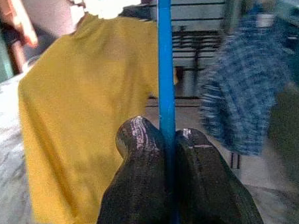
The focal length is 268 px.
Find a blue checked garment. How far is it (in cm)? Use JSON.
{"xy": [241, 101], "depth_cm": 51.8}
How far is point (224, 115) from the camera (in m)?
0.536
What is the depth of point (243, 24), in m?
0.511
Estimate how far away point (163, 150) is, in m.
0.080
